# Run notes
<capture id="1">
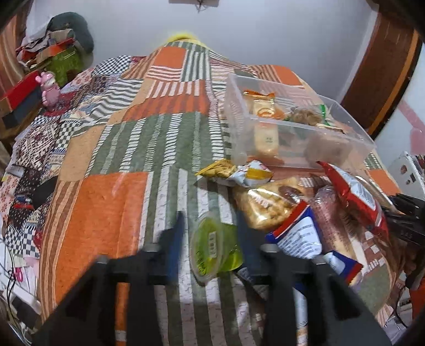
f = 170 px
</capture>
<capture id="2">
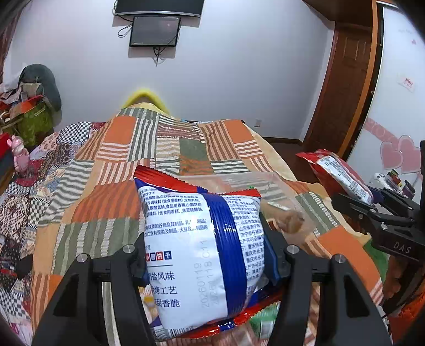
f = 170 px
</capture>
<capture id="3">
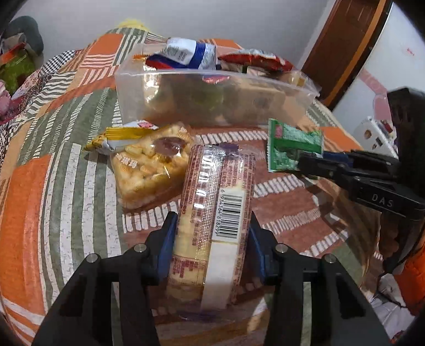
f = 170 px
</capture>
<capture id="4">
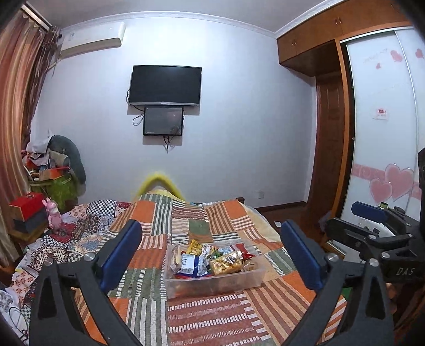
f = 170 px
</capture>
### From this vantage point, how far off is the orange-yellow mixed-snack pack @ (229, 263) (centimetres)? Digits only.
35.9

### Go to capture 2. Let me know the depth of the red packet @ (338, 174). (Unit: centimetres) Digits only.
13.5

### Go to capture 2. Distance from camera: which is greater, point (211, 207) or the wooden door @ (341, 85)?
wooden door @ (341, 85)

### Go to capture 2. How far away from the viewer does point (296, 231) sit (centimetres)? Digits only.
21.4

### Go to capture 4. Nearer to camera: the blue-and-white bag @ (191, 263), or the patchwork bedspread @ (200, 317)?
patchwork bedspread

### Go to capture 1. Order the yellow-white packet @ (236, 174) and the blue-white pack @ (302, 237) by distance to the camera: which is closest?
blue-white pack

